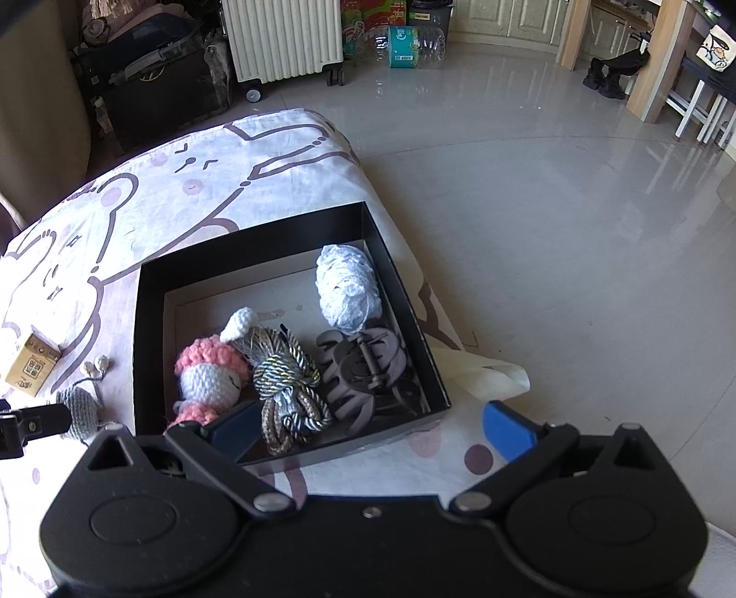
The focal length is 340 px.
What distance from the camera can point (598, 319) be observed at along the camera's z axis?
48.4 cm

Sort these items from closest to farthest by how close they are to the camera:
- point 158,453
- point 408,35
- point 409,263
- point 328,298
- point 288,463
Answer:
point 158,453 < point 288,463 < point 328,298 < point 409,263 < point 408,35

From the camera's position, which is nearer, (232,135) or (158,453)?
(158,453)

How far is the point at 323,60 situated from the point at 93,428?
3.594 feet

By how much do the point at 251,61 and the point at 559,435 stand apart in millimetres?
1143

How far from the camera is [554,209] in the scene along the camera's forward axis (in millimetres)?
612

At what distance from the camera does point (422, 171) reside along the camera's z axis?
65.8cm

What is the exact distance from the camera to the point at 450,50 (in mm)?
1151

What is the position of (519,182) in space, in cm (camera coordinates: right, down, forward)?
(31.2, -29.6, 65.2)

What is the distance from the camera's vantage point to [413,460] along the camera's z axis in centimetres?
23.2

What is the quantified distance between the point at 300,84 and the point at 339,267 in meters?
1.018

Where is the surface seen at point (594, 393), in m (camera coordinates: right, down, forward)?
(0.322, 0.108, 0.421)

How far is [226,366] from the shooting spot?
216 mm

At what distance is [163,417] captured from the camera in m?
0.210

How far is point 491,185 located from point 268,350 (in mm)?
597

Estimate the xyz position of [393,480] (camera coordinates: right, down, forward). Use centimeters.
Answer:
(1.3, 11.4, 22.4)

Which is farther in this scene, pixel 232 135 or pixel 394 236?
pixel 232 135

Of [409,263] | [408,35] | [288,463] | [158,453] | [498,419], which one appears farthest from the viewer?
[408,35]

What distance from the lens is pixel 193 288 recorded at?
279 mm

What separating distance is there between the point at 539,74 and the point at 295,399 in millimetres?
1628

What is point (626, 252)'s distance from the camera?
564 millimetres

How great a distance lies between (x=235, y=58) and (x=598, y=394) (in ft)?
3.956

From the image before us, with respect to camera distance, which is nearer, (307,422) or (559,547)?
(559,547)
